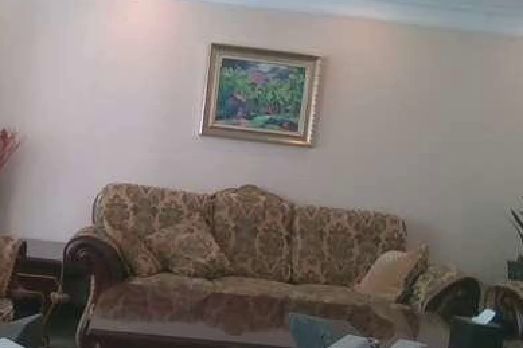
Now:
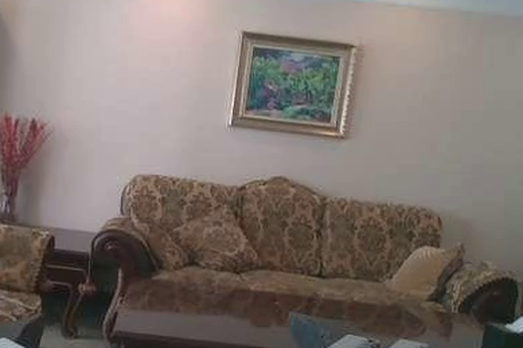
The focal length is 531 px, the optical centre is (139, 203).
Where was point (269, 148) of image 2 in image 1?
[239, 157]
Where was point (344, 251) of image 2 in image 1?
[314, 257]
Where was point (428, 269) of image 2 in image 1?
[395, 272]
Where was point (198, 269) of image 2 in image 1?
[171, 275]
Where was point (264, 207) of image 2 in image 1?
[235, 214]
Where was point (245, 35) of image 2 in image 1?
[214, 47]
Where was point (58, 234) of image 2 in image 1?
[29, 242]
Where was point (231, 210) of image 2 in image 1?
[203, 217]
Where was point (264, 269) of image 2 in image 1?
[236, 275]
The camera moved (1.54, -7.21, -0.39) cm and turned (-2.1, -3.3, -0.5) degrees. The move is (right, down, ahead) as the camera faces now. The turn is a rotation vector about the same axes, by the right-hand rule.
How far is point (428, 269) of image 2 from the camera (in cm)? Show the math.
In image 1: (395, 272)
Lens distortion: small
Without the rotation = (395, 272) rotated by (2.1, 3.3, 0.5) degrees = (432, 256)
Disparity in y = 256 - 269 = -13 px
Pixels from centre = 256 - 203 = 53 px
Depth = (focal length × move down - pixels from centre × move ahead) / disparity = (531 × (-7.21) - 53 × (-0.39)) / (-13) = (-3828.51 - (-20.67)) / (-13) = -3807.84 / (-13) = 292.9 cm
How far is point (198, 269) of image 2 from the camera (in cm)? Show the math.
In image 1: (171, 275)
Lens distortion: small
Without the rotation = (171, 275) rotated by (2.1, 3.3, 0.5) degrees = (201, 256)
Disparity in y = 256 - 269 = -13 px
Pixels from centre = 256 - 203 = 53 px
Depth = (focal length × move down - pixels from centre × move ahead) / disparity = (531 × (-7.21) - 53 × (-0.39)) / (-13) = (-3828.51 - (-20.67)) / (-13) = -3807.84 / (-13) = 292.9 cm
